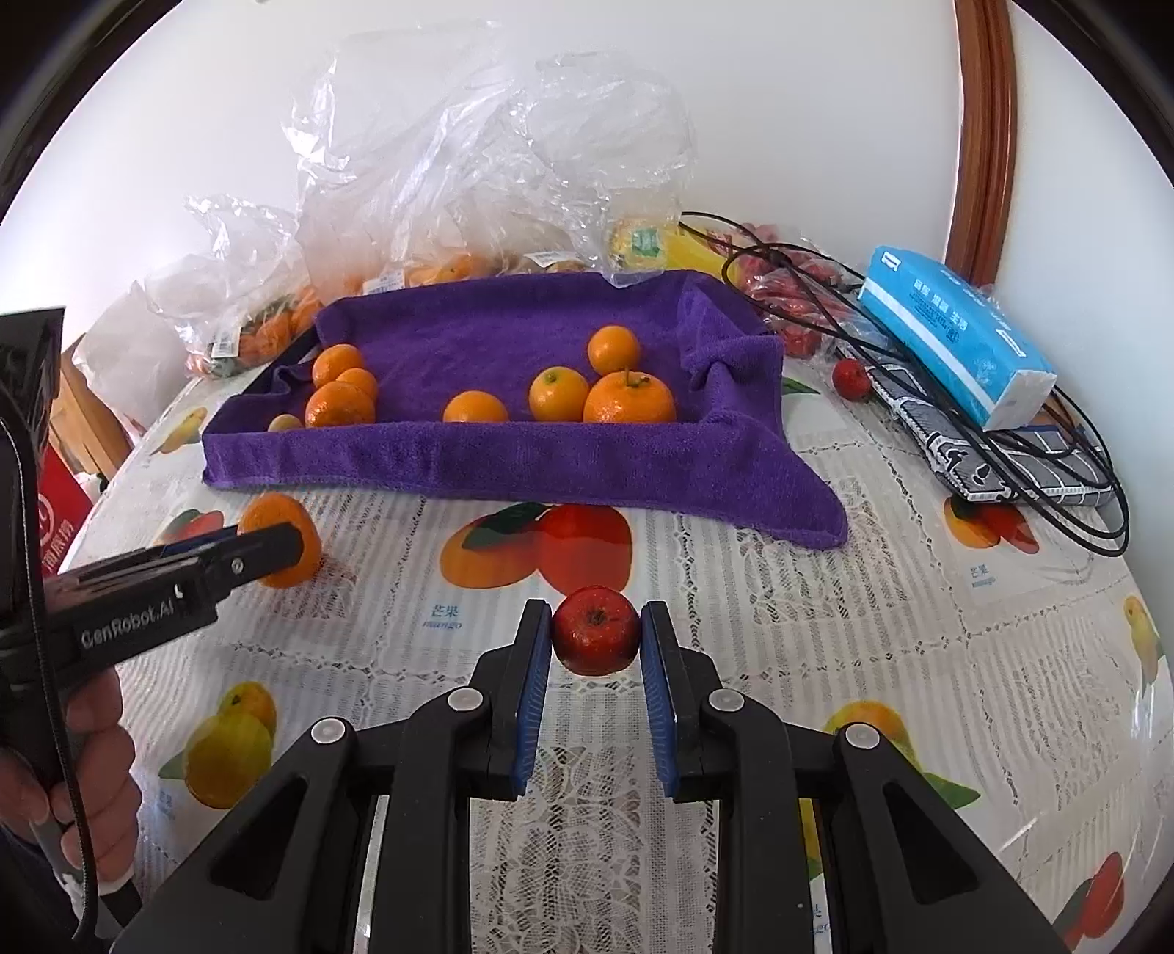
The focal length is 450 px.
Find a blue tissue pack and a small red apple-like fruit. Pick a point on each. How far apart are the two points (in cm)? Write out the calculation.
Blue tissue pack: at (960, 336), depth ≈ 21.0 cm
Small red apple-like fruit: at (596, 624), depth ≈ 10.5 cm
Difference across the image ≈ 27.4 cm
Depth difference = 21.0 - 10.5 = 10.5 cm
Total distance = √(difference across the image² + depth difference²) = √(27.4² + 10.5²) = 29.3 cm
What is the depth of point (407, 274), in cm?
35.1
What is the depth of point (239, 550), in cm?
12.4
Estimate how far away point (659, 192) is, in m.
0.276
